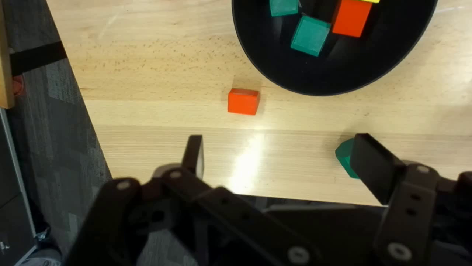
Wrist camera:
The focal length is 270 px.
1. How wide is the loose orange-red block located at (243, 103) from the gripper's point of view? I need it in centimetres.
4.0
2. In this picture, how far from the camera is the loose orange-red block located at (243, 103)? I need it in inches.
13.7
